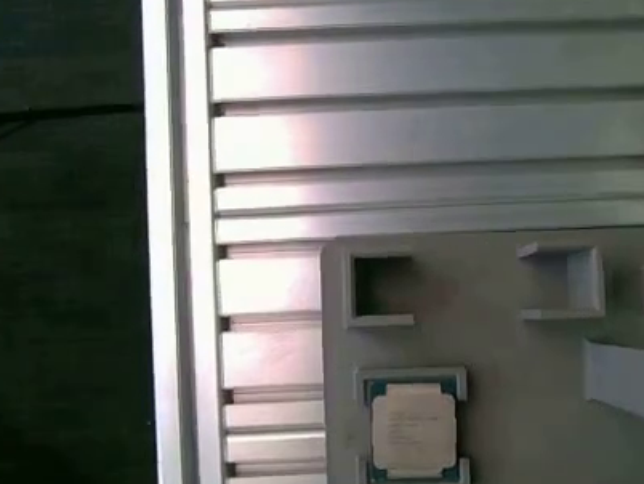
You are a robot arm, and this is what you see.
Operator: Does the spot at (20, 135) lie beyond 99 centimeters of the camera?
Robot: yes
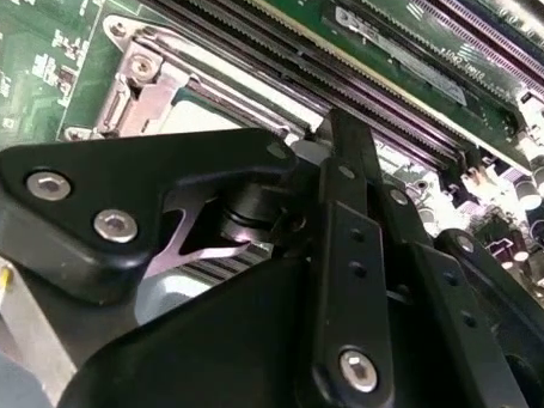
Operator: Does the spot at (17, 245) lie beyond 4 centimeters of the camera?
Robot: yes
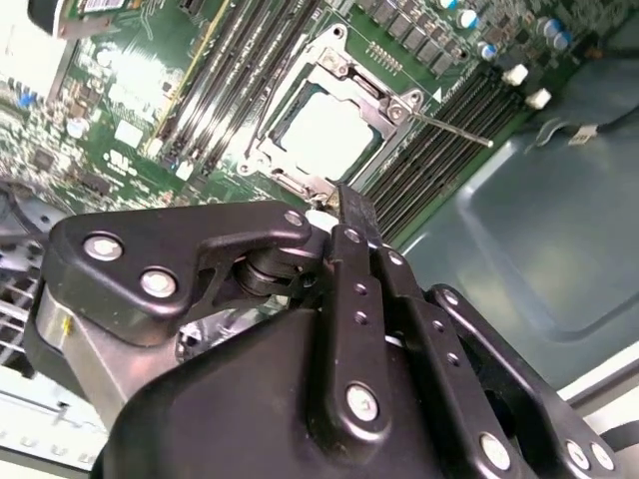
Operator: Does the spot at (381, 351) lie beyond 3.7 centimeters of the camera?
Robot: yes
